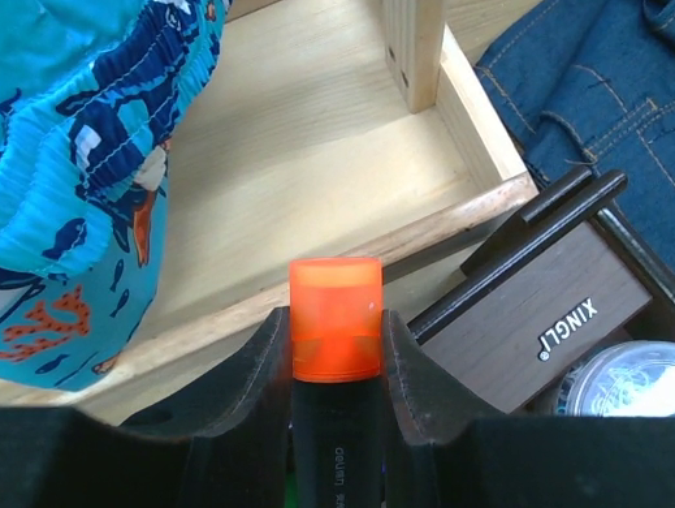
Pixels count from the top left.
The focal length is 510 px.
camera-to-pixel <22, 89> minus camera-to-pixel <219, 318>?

-0.132 meters

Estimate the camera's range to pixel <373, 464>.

0.142 meters

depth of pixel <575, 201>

0.179 meters

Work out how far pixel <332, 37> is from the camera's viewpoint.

0.363 meters

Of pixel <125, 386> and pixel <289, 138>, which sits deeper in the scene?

pixel <289, 138>

